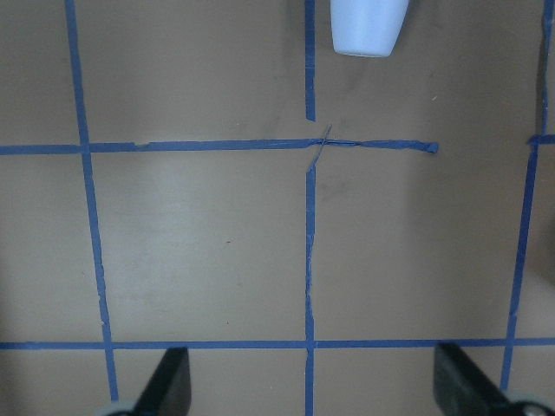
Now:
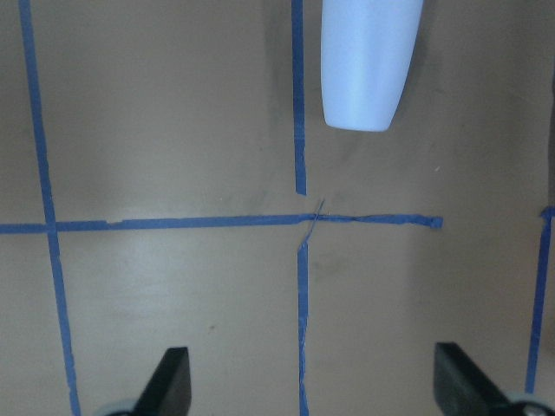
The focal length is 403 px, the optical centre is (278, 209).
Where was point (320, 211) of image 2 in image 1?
[327, 136]
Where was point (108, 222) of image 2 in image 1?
[136, 144]
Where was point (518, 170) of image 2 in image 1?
[508, 100]
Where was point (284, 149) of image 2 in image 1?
[296, 78]
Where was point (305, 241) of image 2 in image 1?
[313, 164]
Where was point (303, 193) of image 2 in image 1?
[313, 119]
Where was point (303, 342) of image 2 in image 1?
[309, 258]
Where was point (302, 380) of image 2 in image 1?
[308, 293]
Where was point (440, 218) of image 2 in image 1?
[436, 144]
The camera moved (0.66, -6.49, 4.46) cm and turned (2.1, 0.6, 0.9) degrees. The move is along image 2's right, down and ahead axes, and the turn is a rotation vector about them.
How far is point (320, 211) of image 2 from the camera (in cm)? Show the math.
In image 1: (327, 136)
Lens distortion: small
Without the rotation = (327, 136) rotated by (-2.1, -0.6, -0.9) degrees = (321, 151)
Shift in y = 151 - 211 = -60 px
Pixels from centre = 151 - 209 = -58 px
Depth = (focal length * move down - pixels from centre * move ahead) / shift = (403 * (-6.49) - (-58) * 4.46) / (-60) = (-2615.47 - (-258.68)) / (-60) = -2356.79 / (-60) = 39.3 cm
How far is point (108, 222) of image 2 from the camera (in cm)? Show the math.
In image 1: (136, 144)
Lens distortion: small
Without the rotation = (136, 144) rotated by (-2.1, -0.6, -0.9) degrees = (131, 161)
Shift in y = 161 - 222 = -61 px
Pixels from centre = 161 - 209 = -48 px
Depth = (focal length * move down - pixels from centre * move ahead) / shift = (403 * (-6.49) - (-48) * 4.46) / (-61) = (-2615.47 - (-214.08)) / (-61) = -2401.39 / (-61) = 39.4 cm
